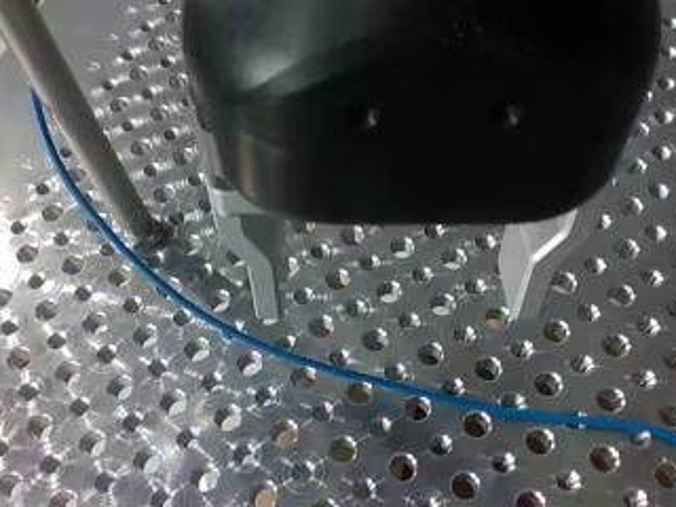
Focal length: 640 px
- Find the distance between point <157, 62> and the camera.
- Approximately 305 millimetres.
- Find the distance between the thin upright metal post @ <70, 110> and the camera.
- Approximately 193 millimetres.
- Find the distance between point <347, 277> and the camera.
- Approximately 240 millimetres.
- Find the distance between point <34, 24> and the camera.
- Approximately 168 millimetres.
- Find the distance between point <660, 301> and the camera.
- Approximately 226 millimetres.
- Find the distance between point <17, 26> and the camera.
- Approximately 165 millimetres.
